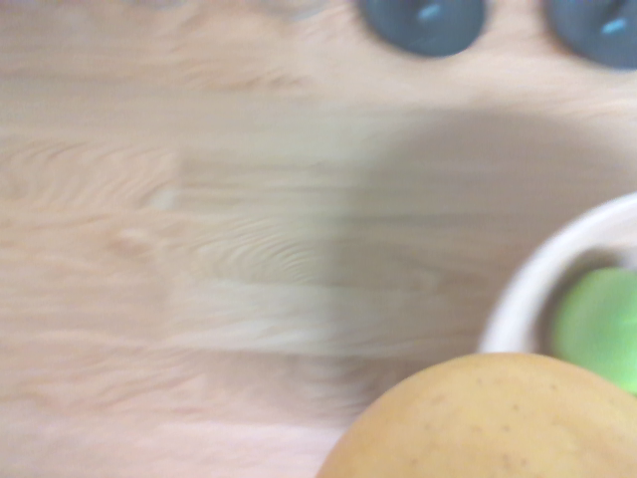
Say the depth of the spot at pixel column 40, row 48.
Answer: I'd say 454 millimeters.
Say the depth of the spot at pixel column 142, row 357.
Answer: I'd say 421 millimeters.
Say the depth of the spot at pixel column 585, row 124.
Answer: I'd say 465 millimeters.
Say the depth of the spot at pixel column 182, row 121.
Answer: I'd say 452 millimeters.
